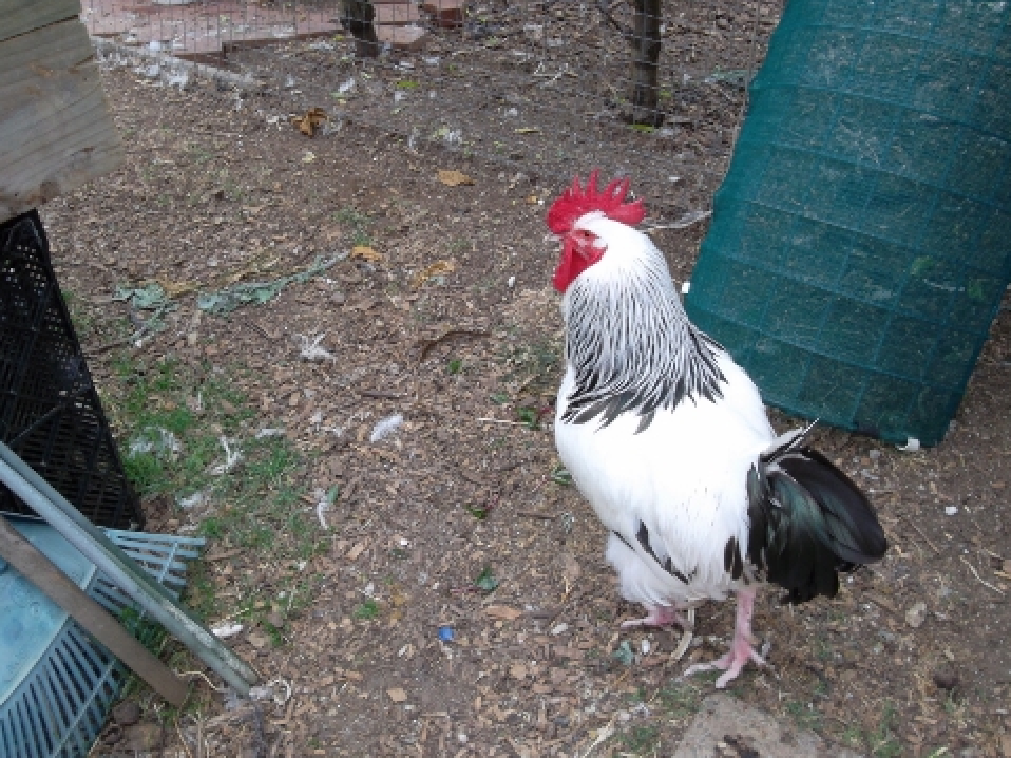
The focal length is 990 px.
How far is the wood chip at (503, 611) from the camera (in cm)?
124.2
